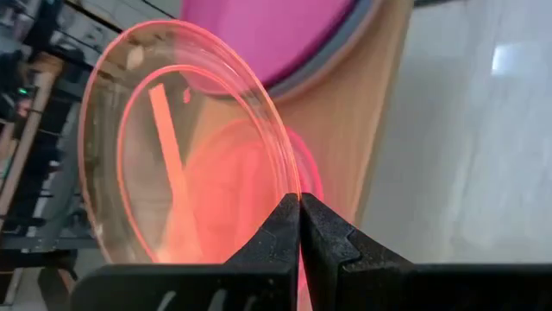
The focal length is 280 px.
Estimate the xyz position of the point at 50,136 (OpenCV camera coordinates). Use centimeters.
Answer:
(-189.6, -18.4, 229.8)

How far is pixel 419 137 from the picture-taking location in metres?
0.286

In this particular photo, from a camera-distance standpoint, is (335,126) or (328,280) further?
(335,126)

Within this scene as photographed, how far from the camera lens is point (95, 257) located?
7.927ft

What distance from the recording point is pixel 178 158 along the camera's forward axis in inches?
6.74

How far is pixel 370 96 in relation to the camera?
172 millimetres

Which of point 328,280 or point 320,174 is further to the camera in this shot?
point 320,174

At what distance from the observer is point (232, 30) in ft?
0.762

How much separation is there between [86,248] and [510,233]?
2.672m

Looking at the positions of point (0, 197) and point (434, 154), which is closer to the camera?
point (434, 154)

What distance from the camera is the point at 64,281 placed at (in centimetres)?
271.4

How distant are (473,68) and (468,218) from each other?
0.476ft

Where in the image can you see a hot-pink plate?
(304, 173)

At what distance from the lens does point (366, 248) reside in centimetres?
6.2

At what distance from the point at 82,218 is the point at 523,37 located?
9.145 feet

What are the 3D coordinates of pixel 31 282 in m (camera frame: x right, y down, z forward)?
(-2.897, 1.461, 3.247)

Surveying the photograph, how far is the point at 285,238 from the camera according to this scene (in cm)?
6.8

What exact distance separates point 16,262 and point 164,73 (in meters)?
3.371
